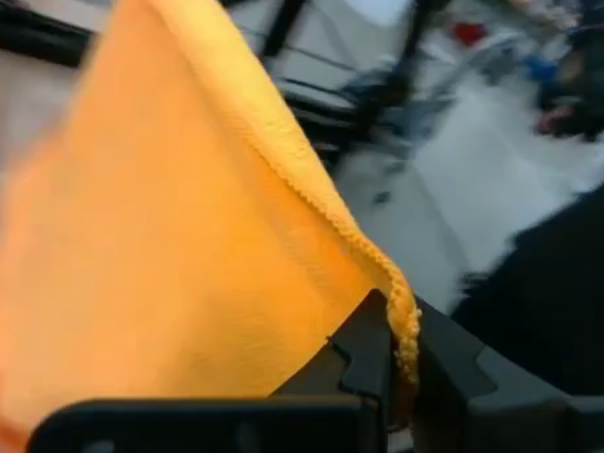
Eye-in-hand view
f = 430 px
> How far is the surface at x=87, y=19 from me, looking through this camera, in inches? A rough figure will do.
26 in
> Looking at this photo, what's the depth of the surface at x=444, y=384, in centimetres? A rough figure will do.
6 cm
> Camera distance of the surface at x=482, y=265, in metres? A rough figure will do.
2.36 m
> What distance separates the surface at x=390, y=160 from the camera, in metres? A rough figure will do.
2.60 m
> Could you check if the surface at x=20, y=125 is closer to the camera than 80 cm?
yep
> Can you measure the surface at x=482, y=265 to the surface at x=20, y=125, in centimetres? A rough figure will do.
230 cm
